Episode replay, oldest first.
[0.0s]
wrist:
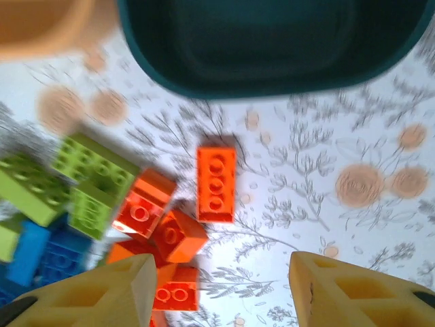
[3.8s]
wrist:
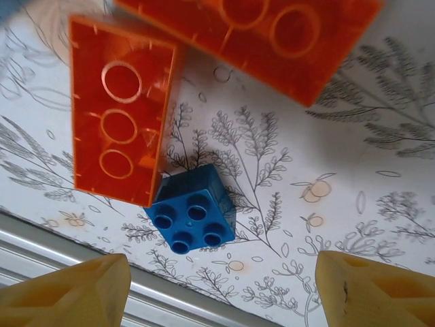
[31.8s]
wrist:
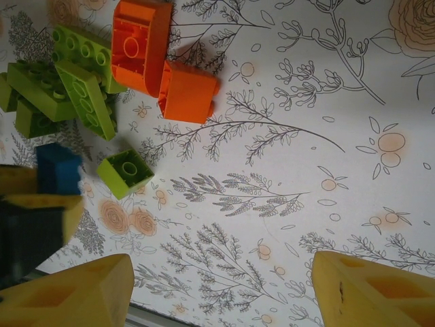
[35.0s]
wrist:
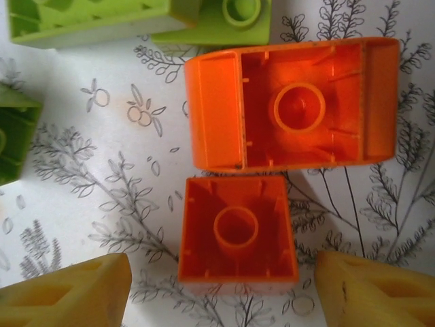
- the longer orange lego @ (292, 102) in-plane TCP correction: right by 1.9 cm, then up by 5.6 cm
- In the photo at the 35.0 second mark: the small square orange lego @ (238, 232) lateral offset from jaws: right by 0.5 cm
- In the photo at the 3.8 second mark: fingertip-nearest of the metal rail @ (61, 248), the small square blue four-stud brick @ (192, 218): the small square blue four-stud brick
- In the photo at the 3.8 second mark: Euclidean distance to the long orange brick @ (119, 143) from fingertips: 5.7 cm
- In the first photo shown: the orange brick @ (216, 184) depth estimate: 22.0 cm
